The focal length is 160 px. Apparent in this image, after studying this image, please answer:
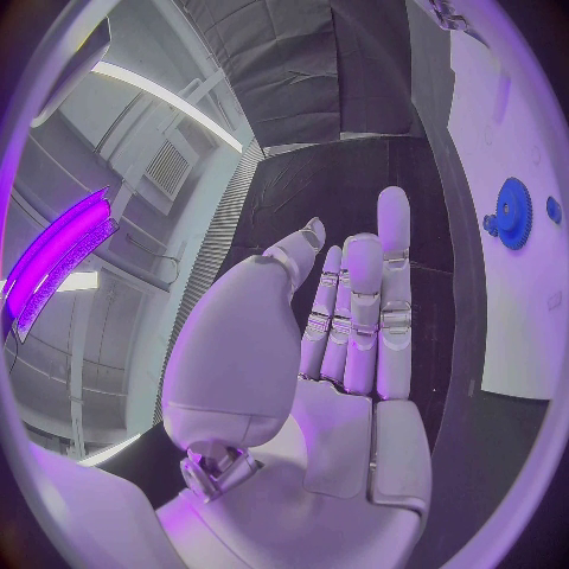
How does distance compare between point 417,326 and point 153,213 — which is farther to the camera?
point 153,213

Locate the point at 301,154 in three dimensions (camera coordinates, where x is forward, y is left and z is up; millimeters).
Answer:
(1147, -120, 854)

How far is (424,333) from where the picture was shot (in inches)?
21.02

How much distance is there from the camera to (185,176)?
1746 millimetres

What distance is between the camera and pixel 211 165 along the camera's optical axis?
1958 millimetres

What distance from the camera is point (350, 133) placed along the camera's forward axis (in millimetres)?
904

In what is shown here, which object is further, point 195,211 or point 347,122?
point 195,211

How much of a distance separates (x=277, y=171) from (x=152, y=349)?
6.169 feet

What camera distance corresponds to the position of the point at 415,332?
0.558 meters

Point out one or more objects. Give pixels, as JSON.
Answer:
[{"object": "gear", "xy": [512, 212]}]

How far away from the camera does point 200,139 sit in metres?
1.827

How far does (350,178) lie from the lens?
87.2 centimetres

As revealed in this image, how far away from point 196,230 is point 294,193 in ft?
4.063

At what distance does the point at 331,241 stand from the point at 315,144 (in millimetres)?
755

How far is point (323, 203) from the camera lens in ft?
3.063

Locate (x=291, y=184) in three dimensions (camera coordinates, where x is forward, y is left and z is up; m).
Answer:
(1.122, -0.031, 0.610)

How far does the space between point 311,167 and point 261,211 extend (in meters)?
0.472

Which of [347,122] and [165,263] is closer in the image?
[347,122]
